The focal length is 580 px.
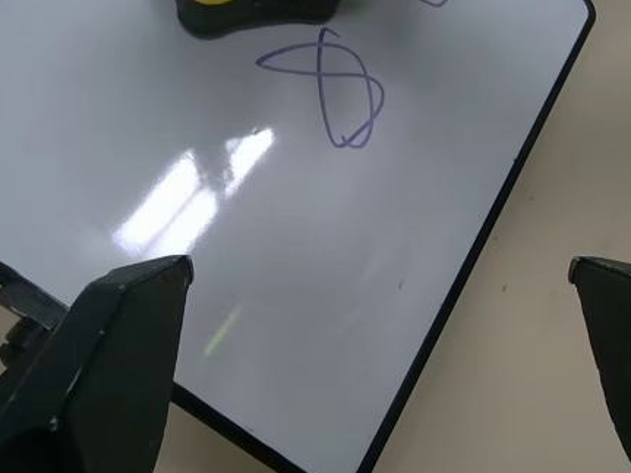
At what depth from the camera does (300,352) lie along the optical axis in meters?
0.188

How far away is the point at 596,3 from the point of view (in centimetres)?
30.3

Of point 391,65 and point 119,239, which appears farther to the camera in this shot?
point 391,65

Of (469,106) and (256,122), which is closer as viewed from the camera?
(256,122)

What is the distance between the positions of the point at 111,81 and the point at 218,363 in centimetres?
9.9

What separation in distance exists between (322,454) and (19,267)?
10.6 centimetres

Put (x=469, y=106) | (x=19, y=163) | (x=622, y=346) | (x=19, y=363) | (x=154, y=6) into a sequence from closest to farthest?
(x=19, y=363)
(x=622, y=346)
(x=19, y=163)
(x=154, y=6)
(x=469, y=106)

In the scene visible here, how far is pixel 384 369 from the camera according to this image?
196 millimetres

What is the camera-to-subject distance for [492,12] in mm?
266

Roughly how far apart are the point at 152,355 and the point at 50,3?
158mm

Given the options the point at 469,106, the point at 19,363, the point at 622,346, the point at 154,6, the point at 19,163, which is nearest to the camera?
the point at 19,363

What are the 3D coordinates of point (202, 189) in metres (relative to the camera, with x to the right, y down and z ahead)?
(-0.037, -0.016, 0.192)

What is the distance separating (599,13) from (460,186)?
5.95 inches

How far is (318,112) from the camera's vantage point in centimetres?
21.7

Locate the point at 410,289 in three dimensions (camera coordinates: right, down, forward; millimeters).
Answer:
(34, 19, 208)

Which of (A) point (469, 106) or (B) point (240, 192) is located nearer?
(B) point (240, 192)

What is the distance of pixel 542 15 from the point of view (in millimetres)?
277

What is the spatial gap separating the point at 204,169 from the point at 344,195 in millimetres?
51

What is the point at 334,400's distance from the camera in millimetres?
188

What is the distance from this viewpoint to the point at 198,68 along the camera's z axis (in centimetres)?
20.5

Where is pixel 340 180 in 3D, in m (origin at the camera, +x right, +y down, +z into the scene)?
(0.009, -0.020, 0.211)

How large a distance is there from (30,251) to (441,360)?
0.454 ft

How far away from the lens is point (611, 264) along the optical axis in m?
0.096
